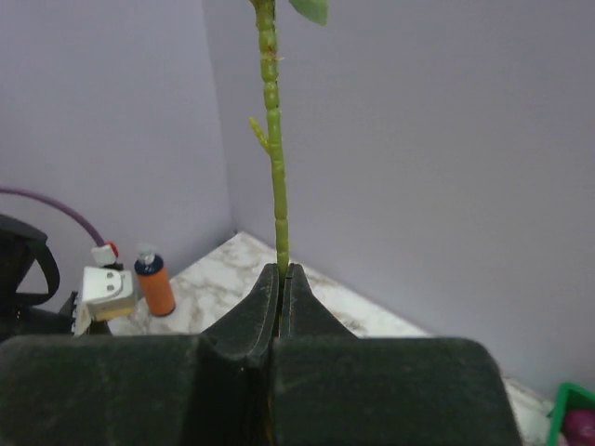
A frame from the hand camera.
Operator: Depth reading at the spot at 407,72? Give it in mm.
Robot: 521 mm.
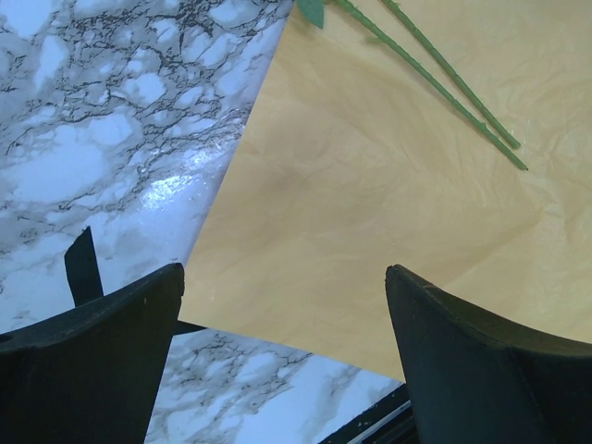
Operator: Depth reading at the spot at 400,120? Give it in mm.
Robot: 299 mm.
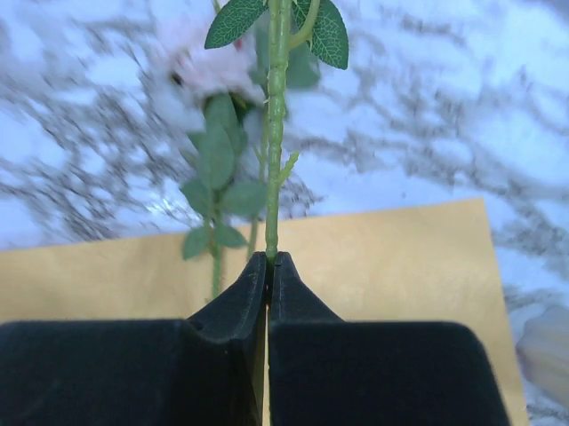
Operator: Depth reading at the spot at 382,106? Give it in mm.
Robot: 345 mm.
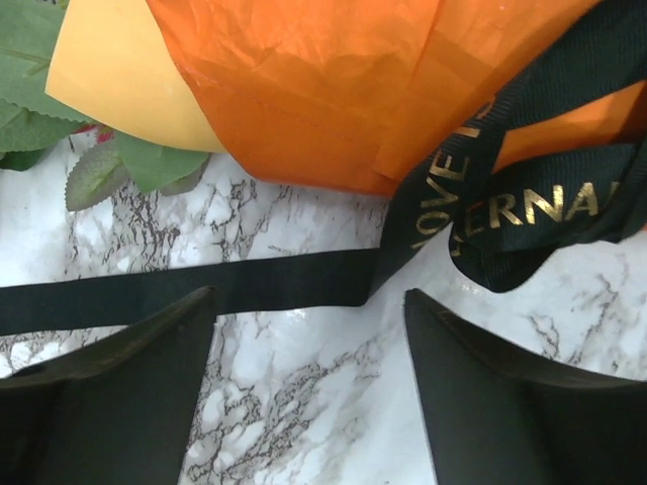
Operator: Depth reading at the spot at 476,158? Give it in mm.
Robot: 98 mm.
